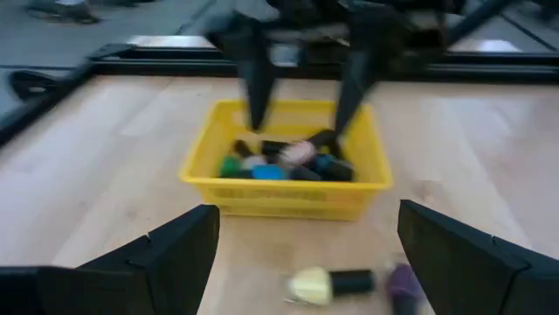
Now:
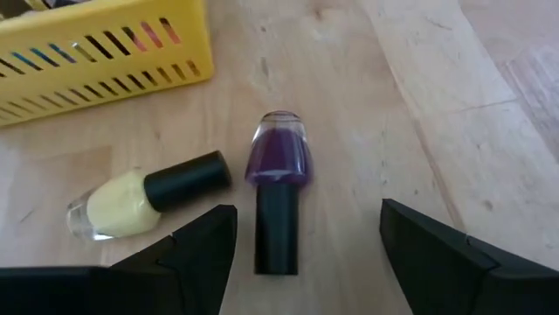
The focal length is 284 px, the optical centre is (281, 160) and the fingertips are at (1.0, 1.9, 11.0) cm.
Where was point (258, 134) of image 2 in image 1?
[392, 264]
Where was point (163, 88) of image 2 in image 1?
[325, 219]
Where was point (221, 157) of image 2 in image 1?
[371, 274]
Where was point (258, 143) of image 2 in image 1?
[391, 268]
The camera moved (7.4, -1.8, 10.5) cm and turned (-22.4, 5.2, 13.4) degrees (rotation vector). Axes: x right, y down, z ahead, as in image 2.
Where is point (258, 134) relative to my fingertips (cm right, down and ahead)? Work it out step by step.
Match in image 1: (392, 264)
Lens distortion: small
Corrected for the turn = (392, 264) rotated by (22.4, -5.2, -13.4) degrees = (366, 125)
Parallax in x = 366 - 258 = 108 px
Pixels from centre = 366 - 281 = 85 px
Depth = (focal length · move right - pixels from centre · move ahead) / parallax = (284 · 7.4 - 85 · 10.5) / 108 = (2101.6 - 892.5) / 108 = 1209.1 / 108 = 11.2 cm
Right of the camera = (x - centre x) · depth / focal length = (258 - 281) · 11.2 / 284 = -0.9 cm
Down from the camera = (y - centre y) · depth / focal length = (134 - 160) · 11.2 / 284 = -1.0 cm
Offset = (right, down, depth) - fingertips = (-0.9, -1.0, 11.2) - (1.0, 1.9, 11.0) = (-1.9, -2.9, 0.2) cm
Between the fingers? no
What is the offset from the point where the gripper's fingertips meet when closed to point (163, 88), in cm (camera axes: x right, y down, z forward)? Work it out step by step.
Match in image 1: (325, 219)
Lens distortion: small
Corrected for the turn = (325, 219) rotated by (22.4, -5.2, -13.4) degrees = (298, 99)
Parallax in x = 298 - 163 = 135 px
Pixels from centre = 298 - 281 = 17 px
Depth = (focal length · move right - pixels from centre · move ahead) / parallax = (284 · 7.4 - 17 · 10.5) / 135 = (2101.6 - 178.5) / 135 = 1923.1 / 135 = 14.2 cm
Right of the camera = (x - centre x) · depth / focal length = (163 - 281) · 14.2 / 284 = -5.9 cm
Down from the camera = (y - centre y) · depth / focal length = (88 - 160) · 14.2 / 284 = -3.6 cm
Offset = (right, down, depth) - fingertips = (-5.9, -3.6, 14.2) - (1.0, 1.9, 11.0) = (-6.9, -5.5, 3.2) cm
Between the fingers? no
